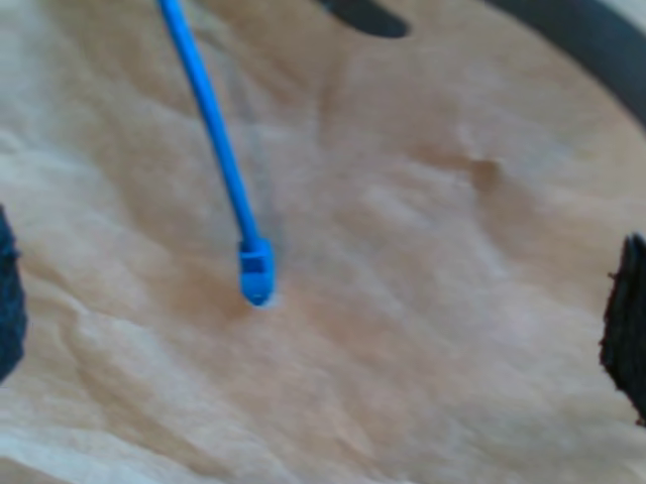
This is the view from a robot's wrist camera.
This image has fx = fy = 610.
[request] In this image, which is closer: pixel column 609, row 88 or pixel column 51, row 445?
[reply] pixel column 609, row 88
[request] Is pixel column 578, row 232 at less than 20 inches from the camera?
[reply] yes
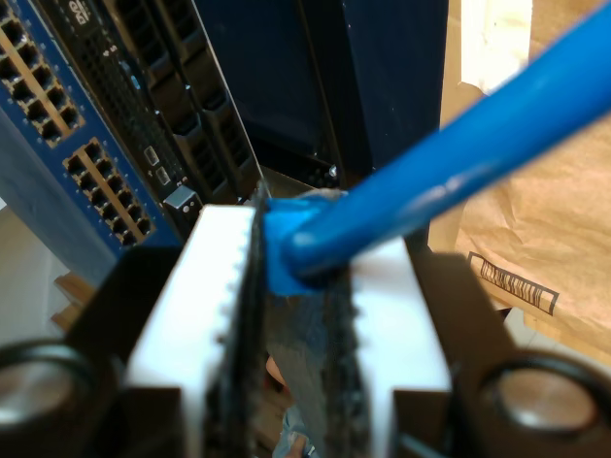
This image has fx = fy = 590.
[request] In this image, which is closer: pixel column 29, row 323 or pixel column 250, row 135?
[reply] pixel column 250, row 135
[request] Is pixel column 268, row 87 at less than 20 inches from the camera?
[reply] no
